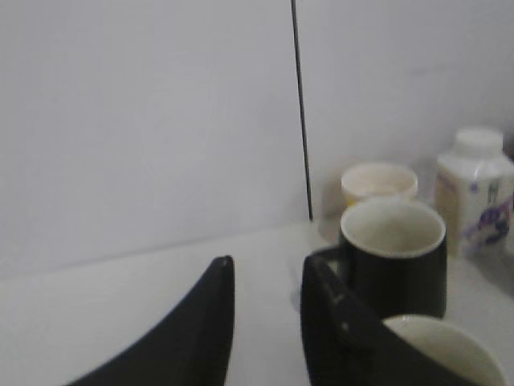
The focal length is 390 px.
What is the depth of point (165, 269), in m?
0.446
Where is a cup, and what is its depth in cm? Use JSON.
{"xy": [393, 240], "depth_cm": 36.3}
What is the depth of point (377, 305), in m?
0.315
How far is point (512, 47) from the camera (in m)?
0.437
